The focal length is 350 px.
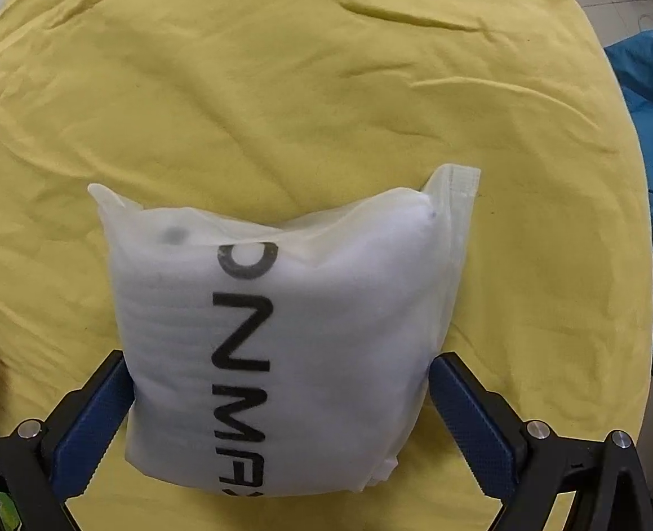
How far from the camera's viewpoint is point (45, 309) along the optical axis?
10.0 centimetres

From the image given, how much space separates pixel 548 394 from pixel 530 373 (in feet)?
0.055

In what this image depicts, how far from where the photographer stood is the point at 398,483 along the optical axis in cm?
11.7

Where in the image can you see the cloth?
[287, 40]

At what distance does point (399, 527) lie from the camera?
12.3cm

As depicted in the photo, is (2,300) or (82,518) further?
(82,518)

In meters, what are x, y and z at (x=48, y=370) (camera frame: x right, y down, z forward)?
(-0.109, 0.044, 0.100)

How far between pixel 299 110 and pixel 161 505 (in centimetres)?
17.3

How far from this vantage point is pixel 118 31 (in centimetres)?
9.3

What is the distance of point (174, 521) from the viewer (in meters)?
0.120

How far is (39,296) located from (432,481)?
0.174 m

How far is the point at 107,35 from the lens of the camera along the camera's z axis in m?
0.092

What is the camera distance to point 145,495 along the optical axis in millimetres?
115

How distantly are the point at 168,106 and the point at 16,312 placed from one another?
104 millimetres

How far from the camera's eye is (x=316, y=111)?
3.97 inches

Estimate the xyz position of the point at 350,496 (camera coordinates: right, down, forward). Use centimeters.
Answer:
(1.3, 9.4, 11.9)
